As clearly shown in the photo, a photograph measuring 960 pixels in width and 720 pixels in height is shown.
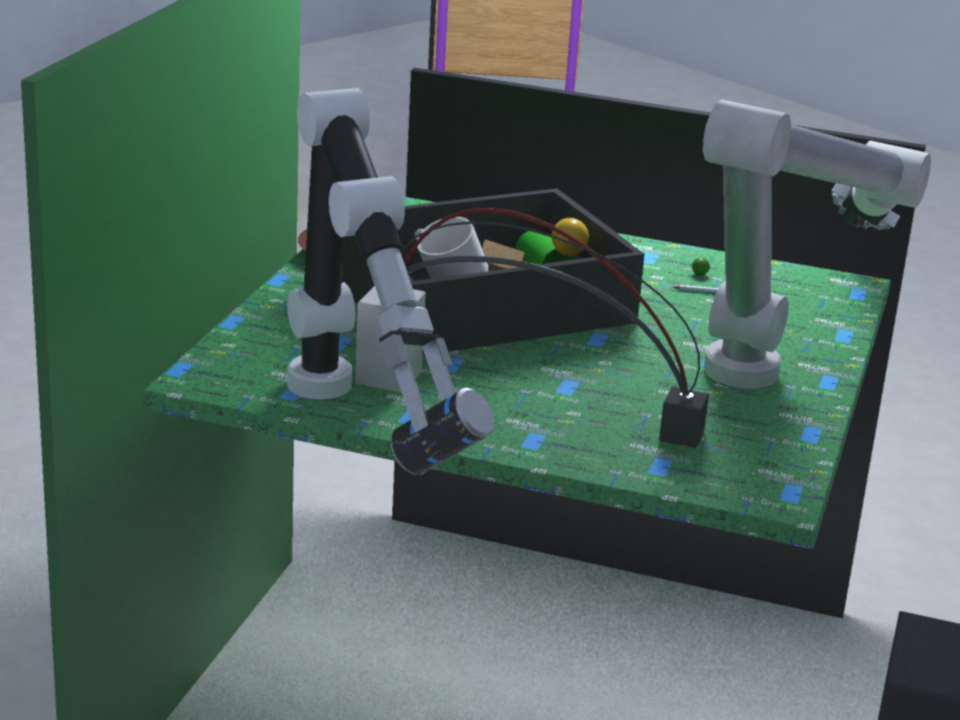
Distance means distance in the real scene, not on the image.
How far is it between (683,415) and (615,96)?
4424 mm

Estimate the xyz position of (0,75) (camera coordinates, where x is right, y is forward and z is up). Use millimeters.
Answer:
(-1665, 6235, 988)

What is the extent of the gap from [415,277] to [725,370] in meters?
0.582

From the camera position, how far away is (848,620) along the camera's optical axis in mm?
3669

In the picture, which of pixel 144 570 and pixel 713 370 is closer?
pixel 713 370

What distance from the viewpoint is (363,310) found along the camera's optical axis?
2561mm

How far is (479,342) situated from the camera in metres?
2.750

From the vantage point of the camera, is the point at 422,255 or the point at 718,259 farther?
the point at 718,259

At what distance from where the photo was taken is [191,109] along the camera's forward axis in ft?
9.447

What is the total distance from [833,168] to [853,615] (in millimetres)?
1374

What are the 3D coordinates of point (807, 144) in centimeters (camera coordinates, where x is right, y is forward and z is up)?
(46.0, 252.1, 30.3)

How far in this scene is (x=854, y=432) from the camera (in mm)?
3498

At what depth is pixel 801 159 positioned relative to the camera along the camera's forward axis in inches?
99.25

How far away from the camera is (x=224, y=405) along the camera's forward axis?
2.534 meters

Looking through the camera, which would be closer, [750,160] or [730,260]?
[750,160]

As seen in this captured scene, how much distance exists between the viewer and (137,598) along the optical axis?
3.030 meters

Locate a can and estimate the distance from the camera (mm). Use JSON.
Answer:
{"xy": [443, 432], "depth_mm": 2176}

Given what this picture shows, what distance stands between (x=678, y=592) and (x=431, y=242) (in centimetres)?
124.7
